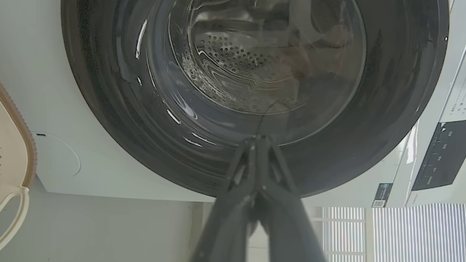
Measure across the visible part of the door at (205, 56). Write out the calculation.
Physical span ≈ 49.8 cm
Edges: (67, 56), (443, 56)
Span in the image = 443 - 67 = 376 px
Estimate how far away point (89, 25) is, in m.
0.389
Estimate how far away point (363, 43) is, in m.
0.419
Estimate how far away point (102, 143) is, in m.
0.538
